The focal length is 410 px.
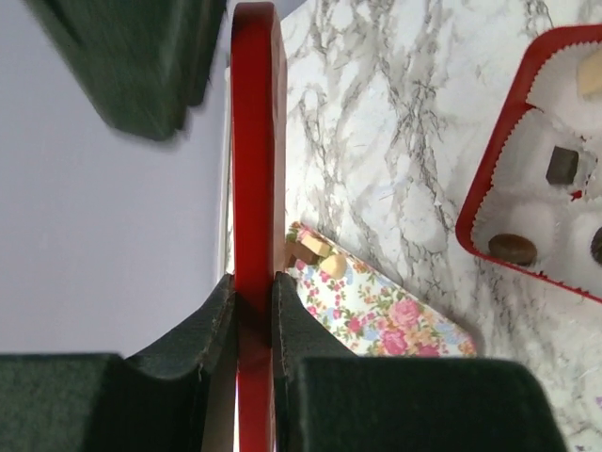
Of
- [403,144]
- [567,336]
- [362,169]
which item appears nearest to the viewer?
[567,336]

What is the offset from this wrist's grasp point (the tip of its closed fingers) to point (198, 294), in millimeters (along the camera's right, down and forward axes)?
(-166, 100, 559)

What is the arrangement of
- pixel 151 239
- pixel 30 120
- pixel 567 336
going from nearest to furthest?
pixel 567 336 → pixel 30 120 → pixel 151 239

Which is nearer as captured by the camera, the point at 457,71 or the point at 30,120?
the point at 457,71

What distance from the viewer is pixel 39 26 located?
582mm

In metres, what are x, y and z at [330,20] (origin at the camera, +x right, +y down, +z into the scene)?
(0.042, -0.301, 0.601)

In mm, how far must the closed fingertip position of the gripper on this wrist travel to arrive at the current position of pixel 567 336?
299

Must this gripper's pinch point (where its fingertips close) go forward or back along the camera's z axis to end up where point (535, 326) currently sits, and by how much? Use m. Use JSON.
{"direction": "forward", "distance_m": 0.200}

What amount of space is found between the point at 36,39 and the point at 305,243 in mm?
499

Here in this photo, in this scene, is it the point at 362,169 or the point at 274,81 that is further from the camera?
the point at 362,169

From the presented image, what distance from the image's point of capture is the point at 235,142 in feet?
0.381

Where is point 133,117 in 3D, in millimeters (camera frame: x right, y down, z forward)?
(-30, -20, 72)

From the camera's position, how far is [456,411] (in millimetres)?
32

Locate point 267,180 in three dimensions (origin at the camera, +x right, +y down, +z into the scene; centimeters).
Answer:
(-1.0, -1.3, 11.9)

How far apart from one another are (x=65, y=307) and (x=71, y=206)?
5.73 inches

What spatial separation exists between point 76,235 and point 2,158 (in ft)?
0.458

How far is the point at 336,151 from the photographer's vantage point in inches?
21.71

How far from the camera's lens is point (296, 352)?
0.079 metres

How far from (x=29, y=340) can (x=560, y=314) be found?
0.600 meters

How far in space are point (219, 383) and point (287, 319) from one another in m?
0.025

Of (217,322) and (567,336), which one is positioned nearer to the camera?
(217,322)

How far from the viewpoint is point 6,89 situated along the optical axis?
0.539 m

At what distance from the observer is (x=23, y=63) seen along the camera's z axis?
0.560 m

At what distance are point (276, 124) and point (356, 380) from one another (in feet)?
0.326

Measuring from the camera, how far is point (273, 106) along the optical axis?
0.115 meters

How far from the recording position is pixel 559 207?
13.54 inches

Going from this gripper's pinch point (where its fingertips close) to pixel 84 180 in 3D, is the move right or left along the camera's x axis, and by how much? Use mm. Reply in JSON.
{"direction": "left", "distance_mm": 312}
